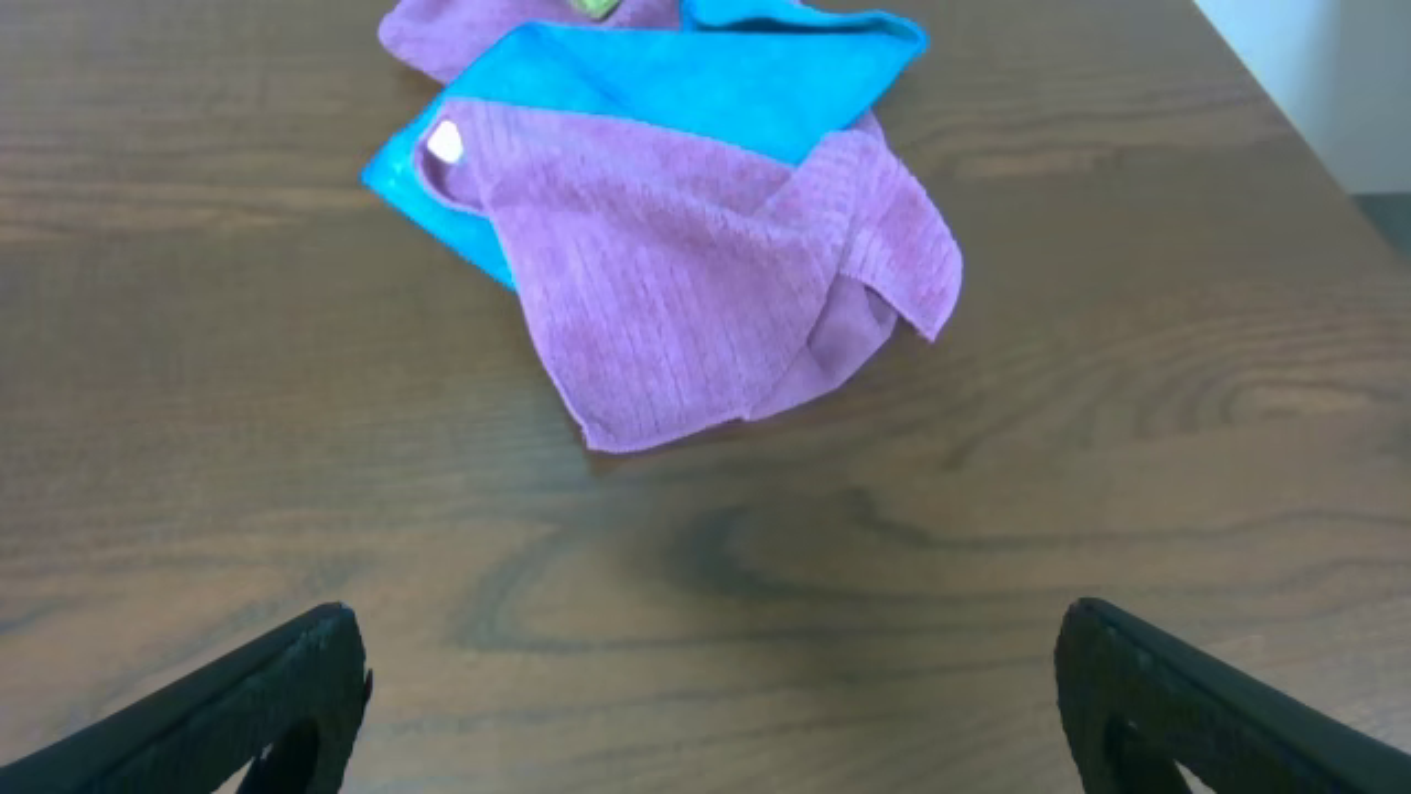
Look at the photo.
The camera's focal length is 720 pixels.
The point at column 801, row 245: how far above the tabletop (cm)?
5.3 centimeters
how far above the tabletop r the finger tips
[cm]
19.8 centimeters
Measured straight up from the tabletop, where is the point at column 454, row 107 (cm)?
2.7 centimeters
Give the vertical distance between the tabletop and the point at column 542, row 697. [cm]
0.0 centimeters
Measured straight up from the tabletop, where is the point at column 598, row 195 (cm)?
3.7 centimeters
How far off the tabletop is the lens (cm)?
29.7 centimeters
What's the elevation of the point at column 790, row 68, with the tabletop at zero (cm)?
4.4 centimeters
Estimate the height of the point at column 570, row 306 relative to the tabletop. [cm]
1.6 centimeters
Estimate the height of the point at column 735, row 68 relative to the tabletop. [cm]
4.0 centimeters
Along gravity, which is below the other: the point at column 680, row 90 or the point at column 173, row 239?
The point at column 173, row 239
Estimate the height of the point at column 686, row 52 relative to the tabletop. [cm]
3.9 centimeters
